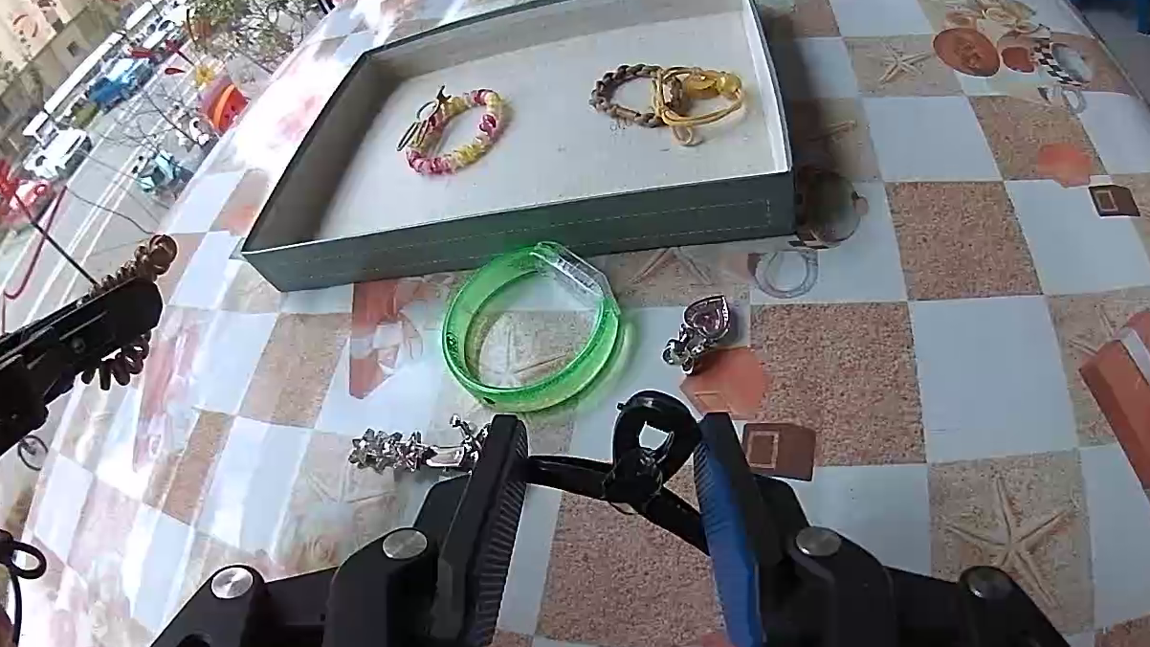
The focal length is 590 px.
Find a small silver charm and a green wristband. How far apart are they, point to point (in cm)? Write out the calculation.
Small silver charm: pixel (705, 324), depth ~ 22.2 cm
Green wristband: pixel (551, 259), depth ~ 25.0 cm
Difference across the image ~ 6.6 cm
Depth difference = 25.0 - 22.2 = 2.8 cm
Total distance = sqrt(difference across the image**2 + depth difference**2) = sqrt(6.6**2 + 2.8**2) = 7.2 cm
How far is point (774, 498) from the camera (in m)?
0.086
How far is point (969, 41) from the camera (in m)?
0.290
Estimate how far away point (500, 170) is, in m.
0.312
